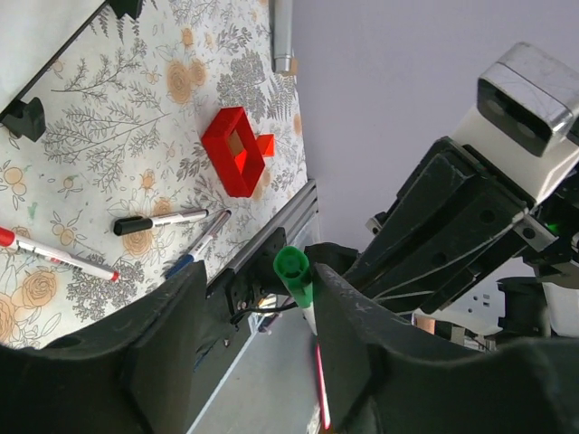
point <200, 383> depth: 46cm
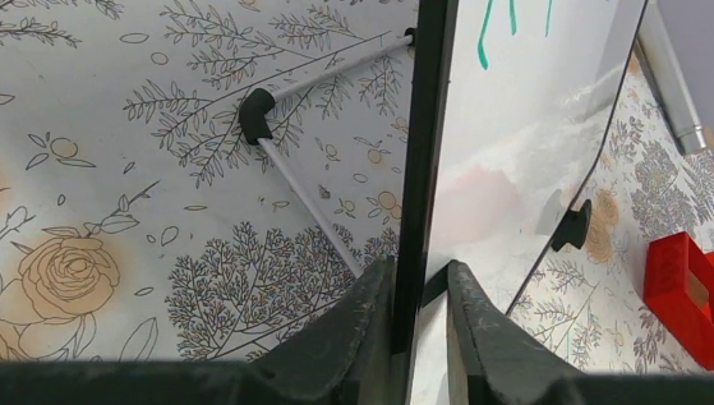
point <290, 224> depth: 24cm
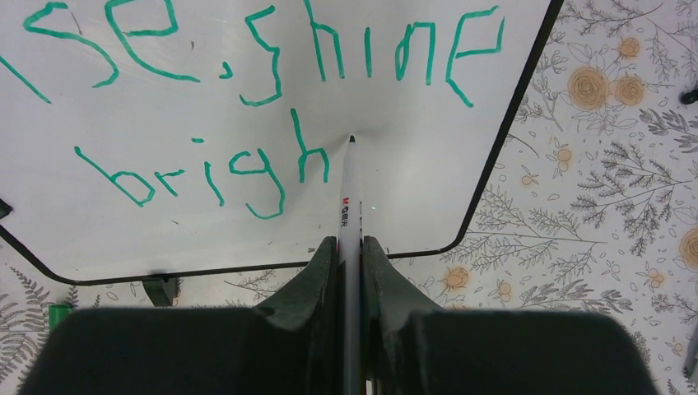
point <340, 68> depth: 16cm
